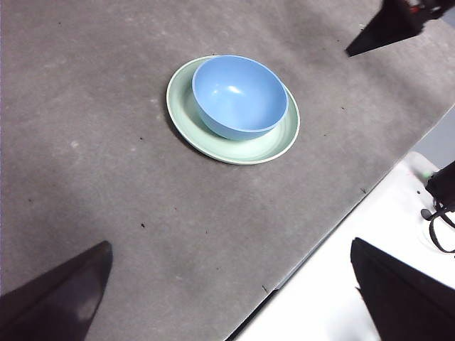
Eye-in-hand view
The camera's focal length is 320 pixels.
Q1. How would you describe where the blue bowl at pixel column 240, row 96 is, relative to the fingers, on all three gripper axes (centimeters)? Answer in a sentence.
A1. 1.1 centimeters to the right, 0.4 centimeters up and 41.1 centimeters forward to get there.

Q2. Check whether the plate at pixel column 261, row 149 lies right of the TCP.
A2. yes

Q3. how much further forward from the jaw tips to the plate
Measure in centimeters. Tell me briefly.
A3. Close to 34.9 centimeters.

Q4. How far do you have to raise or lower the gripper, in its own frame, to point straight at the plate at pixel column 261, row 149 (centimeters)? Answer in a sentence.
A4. The gripper's vertical error to the plate at pixel column 261, row 149, expressed in its own frame, is 6.5 centimeters down.

